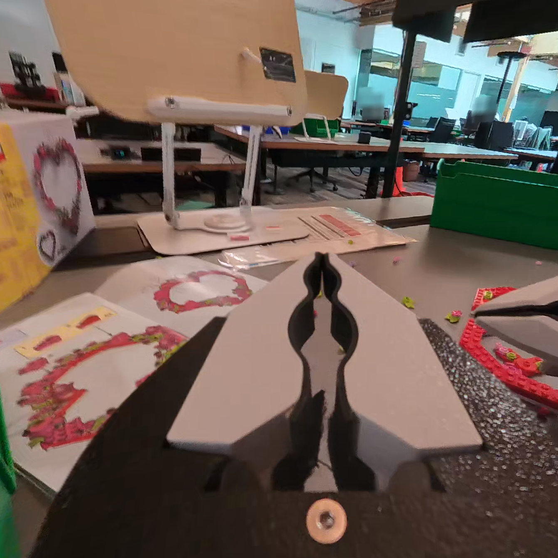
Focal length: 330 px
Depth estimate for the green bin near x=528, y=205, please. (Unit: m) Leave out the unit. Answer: 0.503
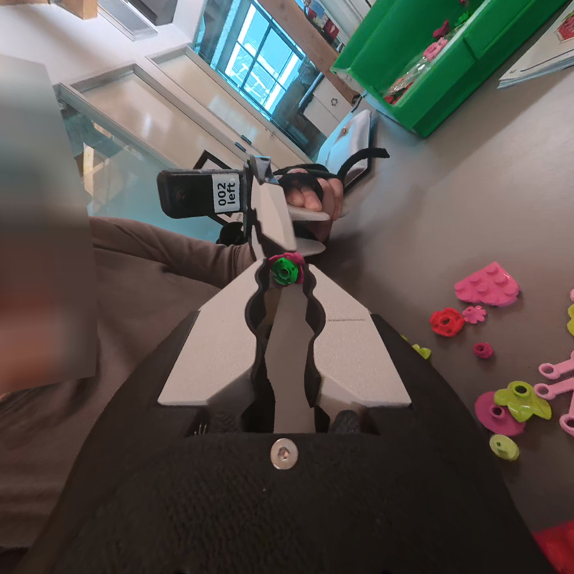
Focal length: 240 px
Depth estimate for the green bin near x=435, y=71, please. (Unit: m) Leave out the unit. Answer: 0.200
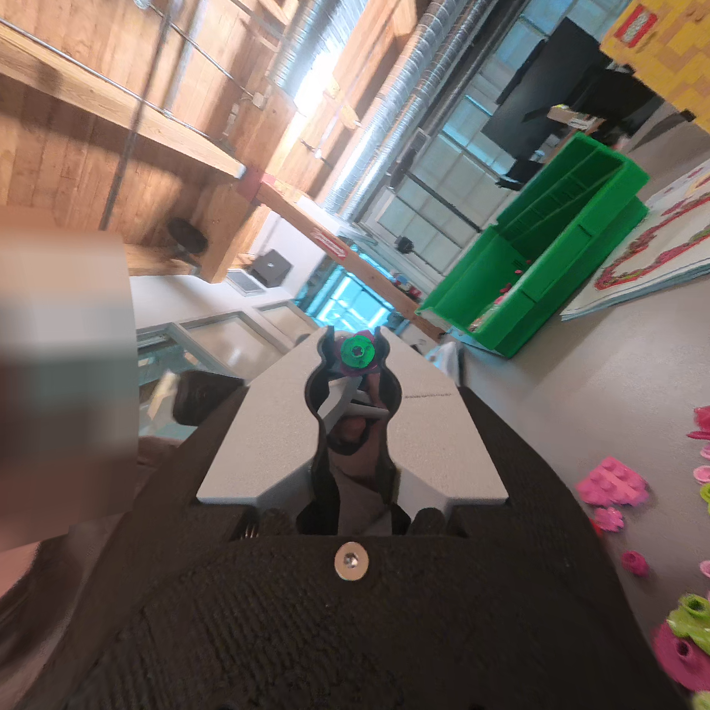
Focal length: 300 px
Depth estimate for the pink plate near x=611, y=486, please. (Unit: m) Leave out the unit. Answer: 0.131
